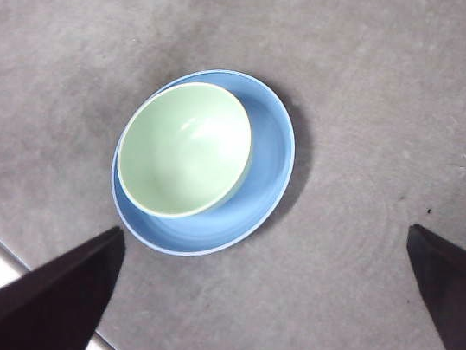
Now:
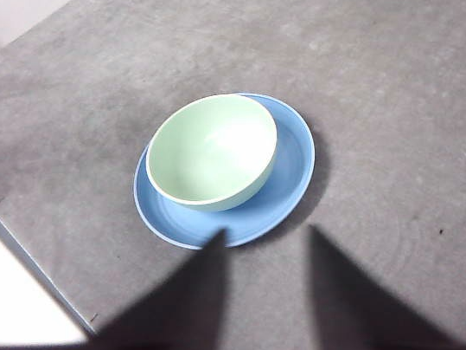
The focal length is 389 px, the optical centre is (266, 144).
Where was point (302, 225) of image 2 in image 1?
[289, 214]
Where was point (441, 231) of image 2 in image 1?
[429, 211]
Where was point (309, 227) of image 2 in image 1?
[296, 215]
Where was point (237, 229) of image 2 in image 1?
[224, 226]
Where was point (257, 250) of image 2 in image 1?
[246, 244]
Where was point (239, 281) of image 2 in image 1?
[233, 278]
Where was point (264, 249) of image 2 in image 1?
[254, 243]
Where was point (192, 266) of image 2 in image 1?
on the gripper
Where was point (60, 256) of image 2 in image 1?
hidden
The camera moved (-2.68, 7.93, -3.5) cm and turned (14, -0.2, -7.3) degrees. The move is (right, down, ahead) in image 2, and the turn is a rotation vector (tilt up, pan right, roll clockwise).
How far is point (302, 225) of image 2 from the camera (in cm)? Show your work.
Match in image 1: (289, 214)
Lens distortion: small
With the camera's turn undone = (289, 214) rotated by (-14, 0.2, 7.3) degrees = (276, 321)
Parallax in y = 321 - 225 = 96 px
Pixels from centre = 321 - 144 = 177 px
Depth = (focal length × move down - pixels from centre × move ahead) / parallax = (389 × 7.93 - 177 × (-3.5)) / 96 = (3084.77 - (-619.5)) / 96 = 3704.27 / 96 = 38.6 cm
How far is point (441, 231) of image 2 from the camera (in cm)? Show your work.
Match in image 1: (429, 211)
Lens distortion: small
With the camera's turn undone = (429, 211) rotated by (-14, 0.2, 7.3) degrees = (427, 338)
Parallax in y = 338 - 231 = 107 px
Pixels from centre = 338 - 144 = 194 px
Depth = (focal length × move down - pixels from centre × move ahead) / parallax = (389 × 7.93 - 194 × (-3.5)) / 107 = (3084.77 - (-679)) / 107 = 3763.77 / 107 = 35.2 cm
